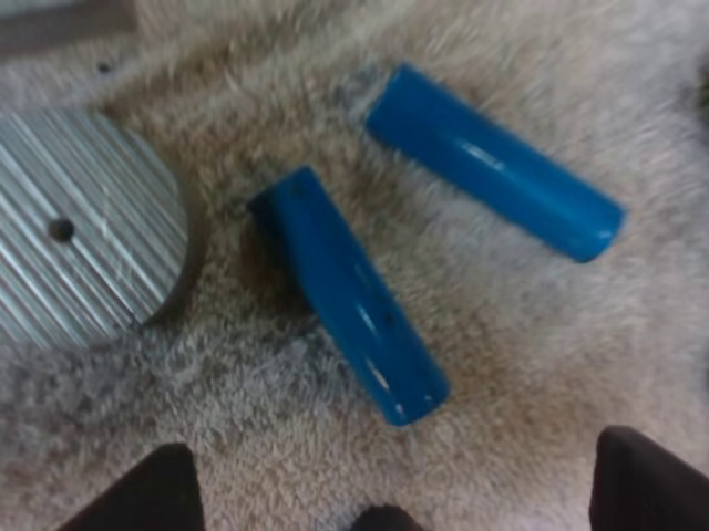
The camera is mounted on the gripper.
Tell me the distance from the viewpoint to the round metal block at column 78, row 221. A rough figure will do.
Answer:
135 mm.
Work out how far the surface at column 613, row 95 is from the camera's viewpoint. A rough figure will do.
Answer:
175 mm.
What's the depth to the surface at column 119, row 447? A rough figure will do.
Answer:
166 mm.
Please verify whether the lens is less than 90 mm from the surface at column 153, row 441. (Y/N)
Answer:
N.
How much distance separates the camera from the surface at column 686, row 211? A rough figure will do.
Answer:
179 mm.
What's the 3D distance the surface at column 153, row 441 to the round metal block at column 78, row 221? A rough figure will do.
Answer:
61 mm.
